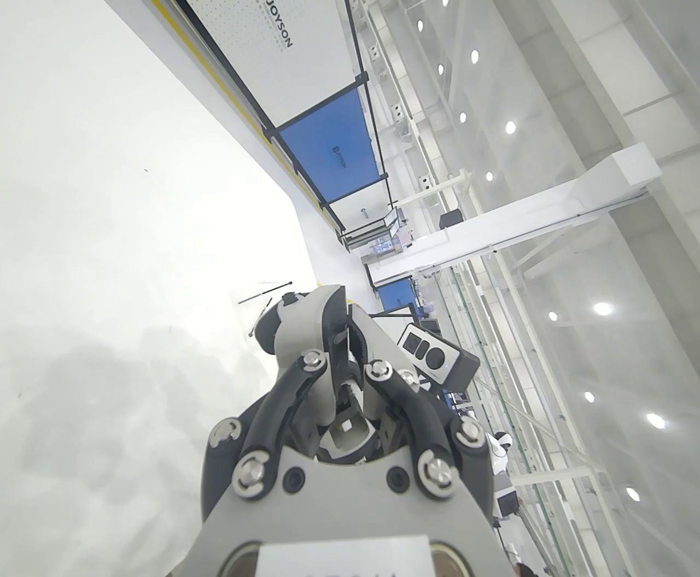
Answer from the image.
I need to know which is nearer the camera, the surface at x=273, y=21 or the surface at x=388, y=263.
surface at x=273, y=21
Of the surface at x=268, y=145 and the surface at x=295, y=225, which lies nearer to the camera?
surface at x=295, y=225
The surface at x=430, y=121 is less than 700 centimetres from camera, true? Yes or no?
yes
